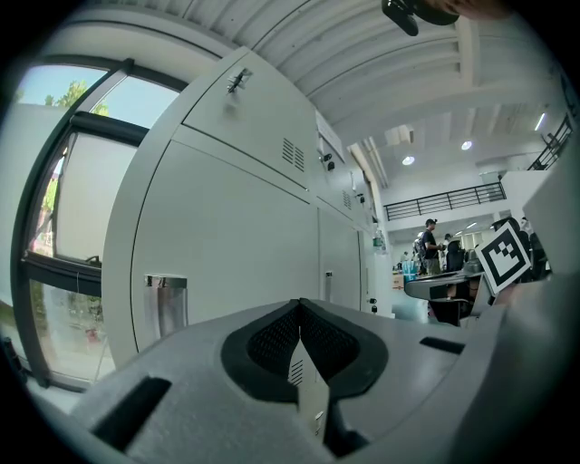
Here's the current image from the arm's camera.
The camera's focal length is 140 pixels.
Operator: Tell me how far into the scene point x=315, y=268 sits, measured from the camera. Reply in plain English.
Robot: Approximately 27.3cm.
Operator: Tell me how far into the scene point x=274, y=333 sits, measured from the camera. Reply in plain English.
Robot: Approximately 7.2cm.
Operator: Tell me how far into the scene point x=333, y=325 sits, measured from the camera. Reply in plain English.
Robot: Approximately 6.8cm.
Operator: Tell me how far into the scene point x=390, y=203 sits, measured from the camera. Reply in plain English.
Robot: Approximately 486.8cm.
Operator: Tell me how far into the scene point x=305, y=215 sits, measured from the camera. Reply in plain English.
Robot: Approximately 27.3cm.
